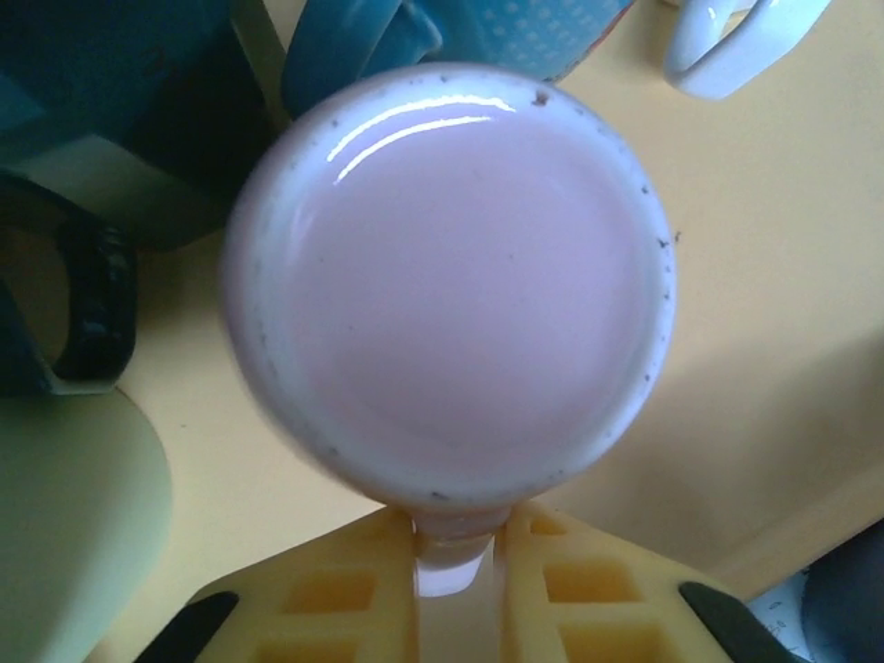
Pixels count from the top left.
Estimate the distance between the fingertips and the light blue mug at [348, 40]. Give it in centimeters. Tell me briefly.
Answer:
About 8.9 cm.
